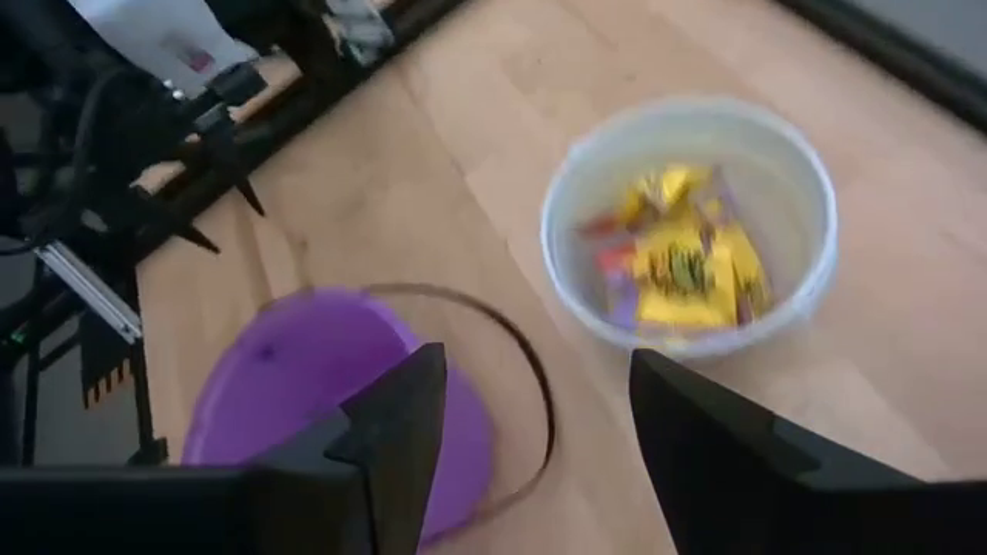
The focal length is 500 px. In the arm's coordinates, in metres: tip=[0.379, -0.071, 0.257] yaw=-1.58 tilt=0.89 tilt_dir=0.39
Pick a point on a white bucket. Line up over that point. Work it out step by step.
White bucket: at (690, 224)
Going straight down, the gripper lands at: (685, 463)
Gap right in the picture ≈ 0.031 m
Gap up in the picture ≈ 0.117 m
Picture right, in the arm's axes = (cos(yaw), sin(yaw)) = (cos(-1.58), sin(-1.58)) = (-0.009, -1.000)
Picture up, in the arm's axes = (-sin(yaw), cos(yaw)) = (1.000, -0.009)
Move = gap right · picture right + gap up · picture up = 0.031 · (-0.009, -1.000) + 0.117 · (1.000, -0.009) = (0.117, -0.032) m
Goal = tip + move = (0.379, -0.071) + (0.117, -0.032) = (0.496, -0.103) m
Distance to move = √(0.117² + (-0.032)²) = 0.121 m
Lined up already (within 0.02 m)? 0.121 ≥ 0.02, so no
